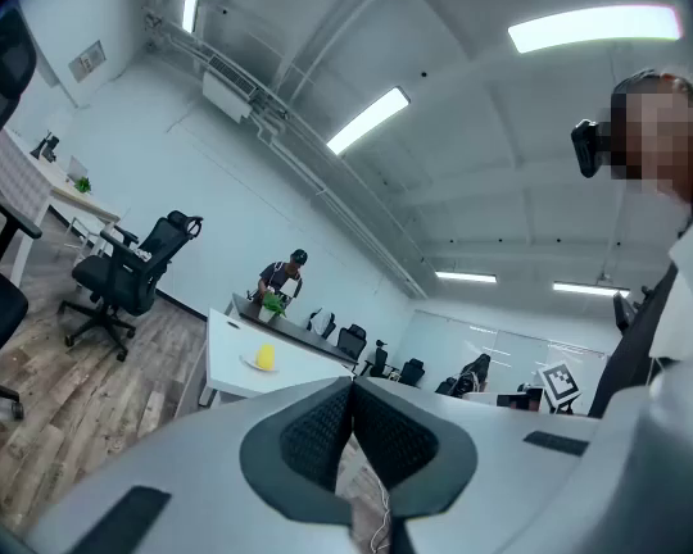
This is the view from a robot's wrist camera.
Prompt: What's the camera's distance to pixel (524, 218)? Report lengths in m. Answer in a sentence.
Response: Pixel (524, 218) sits 2.55 meters from the camera.

Prompt: Could you check if the cob located at (267, 358) is closer to the camera than 0.84 meters?
Response: yes

Prompt: What depth does the camera see pixel (225, 254) at? Report lengths in m. Answer in a sentence.
Response: From the lens, pixel (225, 254) is about 2.82 meters away.

Prompt: Measure pixel (225, 254) to the cob located at (267, 358), straight line. Report lengths in m. Answer in a sentence.
Response: Measured in 3D, the distance from pixel (225, 254) to the cob located at (267, 358) is 2.89 meters.

Prompt: Compute the depth of pixel (425, 302) in camera coordinates. Report lengths in m. Answer in a sentence.
Response: Pixel (425, 302) has a depth from the camera of 5.05 meters.

